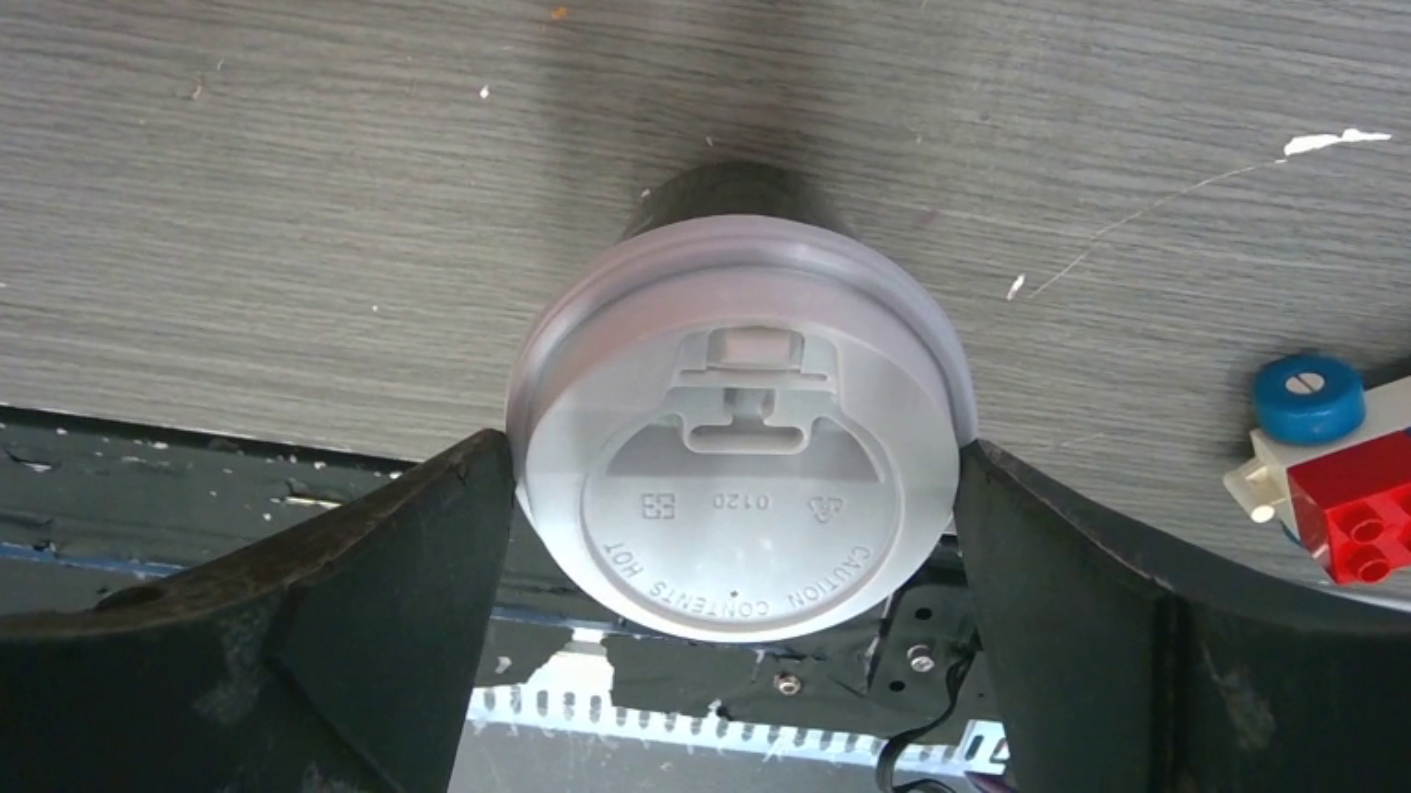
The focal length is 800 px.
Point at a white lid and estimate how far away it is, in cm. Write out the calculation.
Location: (733, 435)
Edge pixels: (519, 477), (954, 428)
Size in the image = √((954 - 519)² + (477 - 428)²) = 438 px
Physical size ≈ 7.5 cm
Distance = focal length · physical size / size in the image = 800 · 7.5 / 438 = 13.7 cm
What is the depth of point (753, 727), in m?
0.335
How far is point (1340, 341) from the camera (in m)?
0.241
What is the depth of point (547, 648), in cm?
31.2
